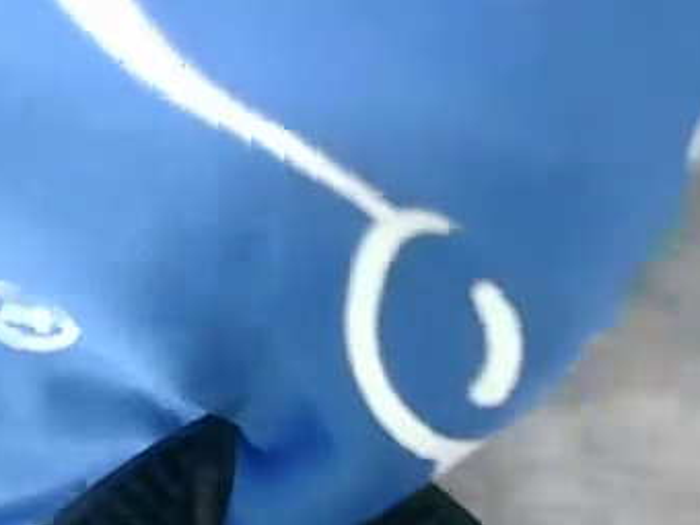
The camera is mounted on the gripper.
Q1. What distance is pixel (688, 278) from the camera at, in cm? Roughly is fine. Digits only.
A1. 10

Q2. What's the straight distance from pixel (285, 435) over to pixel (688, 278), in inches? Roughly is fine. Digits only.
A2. 2

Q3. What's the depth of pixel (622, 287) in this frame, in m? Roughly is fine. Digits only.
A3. 0.10

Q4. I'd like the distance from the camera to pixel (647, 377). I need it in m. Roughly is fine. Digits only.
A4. 0.11

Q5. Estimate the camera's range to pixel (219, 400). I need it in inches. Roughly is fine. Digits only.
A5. 5

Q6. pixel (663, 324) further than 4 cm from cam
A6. yes

